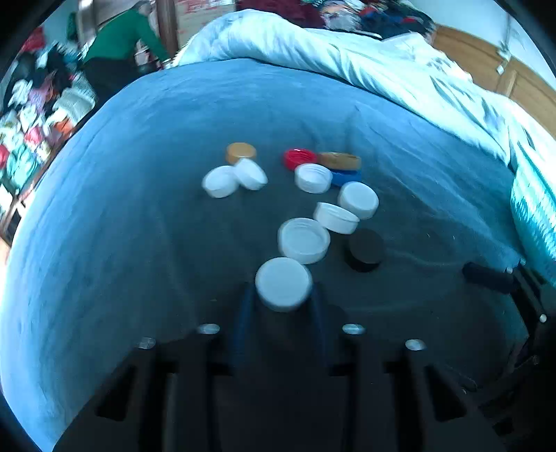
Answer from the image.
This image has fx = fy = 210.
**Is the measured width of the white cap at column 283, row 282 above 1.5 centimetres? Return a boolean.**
true

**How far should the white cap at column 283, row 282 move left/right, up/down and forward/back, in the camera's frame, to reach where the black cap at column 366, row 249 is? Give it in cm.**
right: 5.8 centimetres, up: 1.7 centimetres, forward: 2.3 centimetres

